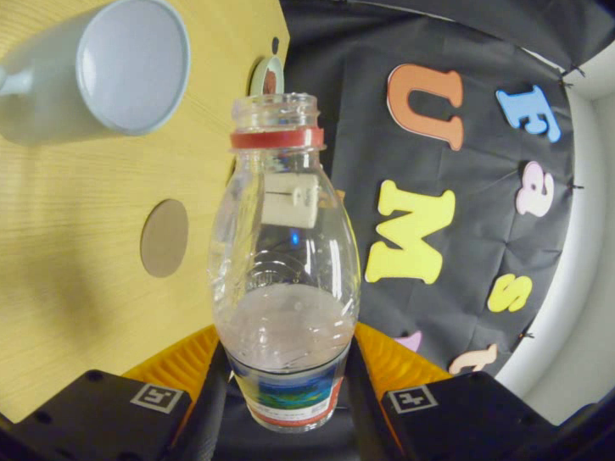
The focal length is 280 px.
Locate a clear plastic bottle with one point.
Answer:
(285, 258)

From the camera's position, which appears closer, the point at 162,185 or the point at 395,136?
the point at 162,185

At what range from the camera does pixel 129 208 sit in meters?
0.266

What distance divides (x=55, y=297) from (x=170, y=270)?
0.221 m

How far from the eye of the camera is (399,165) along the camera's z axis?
83.0cm

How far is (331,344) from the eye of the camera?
9.7cm

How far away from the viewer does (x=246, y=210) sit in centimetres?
8.7

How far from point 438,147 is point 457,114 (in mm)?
181

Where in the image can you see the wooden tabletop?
(16, 258)

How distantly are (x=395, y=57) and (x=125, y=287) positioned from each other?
3.477 ft

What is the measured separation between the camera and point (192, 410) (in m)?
0.066

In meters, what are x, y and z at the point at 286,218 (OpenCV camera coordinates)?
(-0.007, -0.004, 0.086)

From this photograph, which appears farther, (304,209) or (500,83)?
(500,83)

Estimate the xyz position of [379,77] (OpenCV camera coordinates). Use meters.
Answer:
(0.251, -0.576, 0.769)

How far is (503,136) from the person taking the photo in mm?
848

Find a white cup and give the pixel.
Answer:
[93, 73]

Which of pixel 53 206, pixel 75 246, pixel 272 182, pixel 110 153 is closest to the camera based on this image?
pixel 272 182

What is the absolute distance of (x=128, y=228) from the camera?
27.0 cm

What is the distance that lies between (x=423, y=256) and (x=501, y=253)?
403mm

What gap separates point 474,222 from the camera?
89.9 cm

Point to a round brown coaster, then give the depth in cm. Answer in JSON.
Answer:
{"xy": [164, 238], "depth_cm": 35.0}
